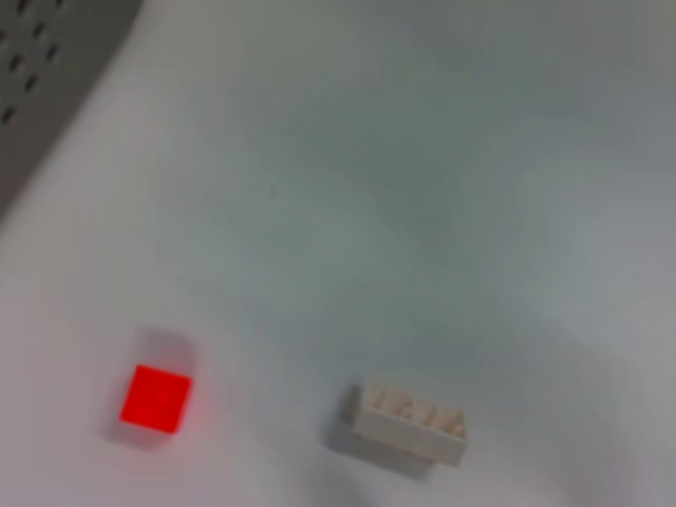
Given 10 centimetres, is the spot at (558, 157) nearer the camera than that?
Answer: No.
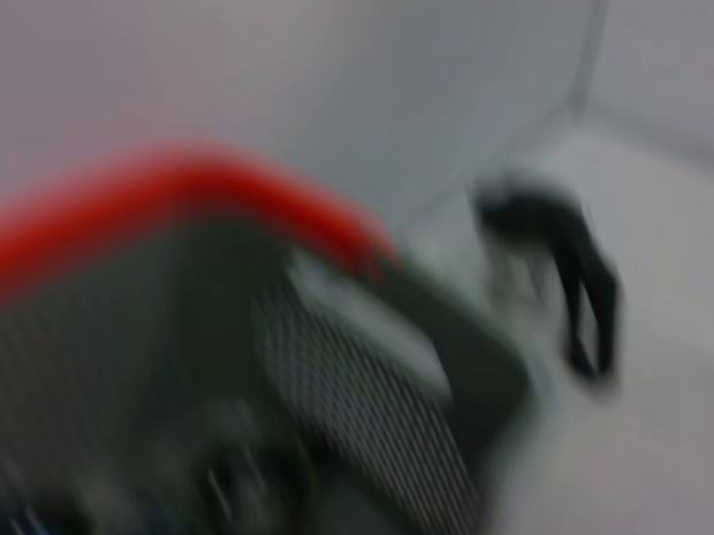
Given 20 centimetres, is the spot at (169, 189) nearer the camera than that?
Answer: No.
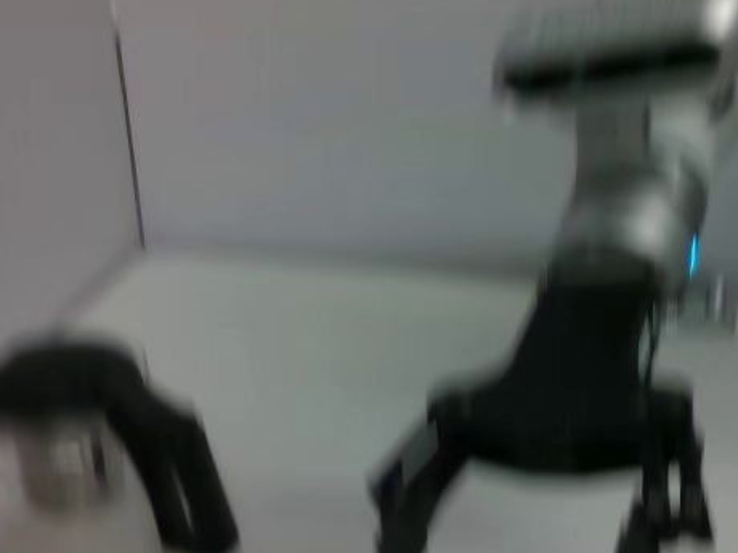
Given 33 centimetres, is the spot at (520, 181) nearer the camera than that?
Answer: No.
